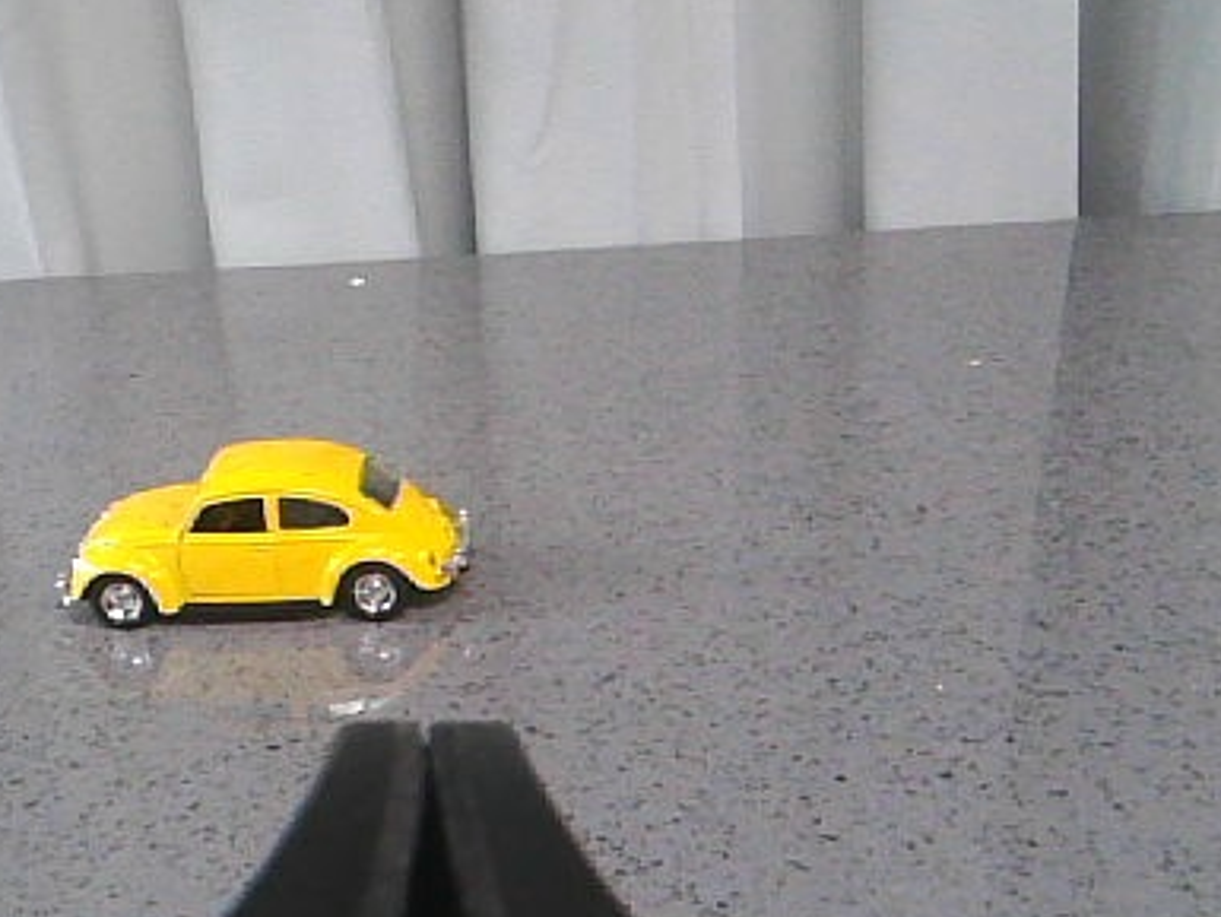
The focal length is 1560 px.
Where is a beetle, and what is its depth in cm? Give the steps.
Location: (267, 537)
Opposite edges: (85, 535), (463, 526)
Size in the image = √((463 - 85)² + (535 - 526)²) = 378 px
True size ≈ 10.2 cm
Depth = focal length · true size / size in the image = 1560 · 10.2 / 378 = 42.1 cm
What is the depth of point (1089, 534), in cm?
43.3
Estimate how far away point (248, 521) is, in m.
0.41
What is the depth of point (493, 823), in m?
0.10
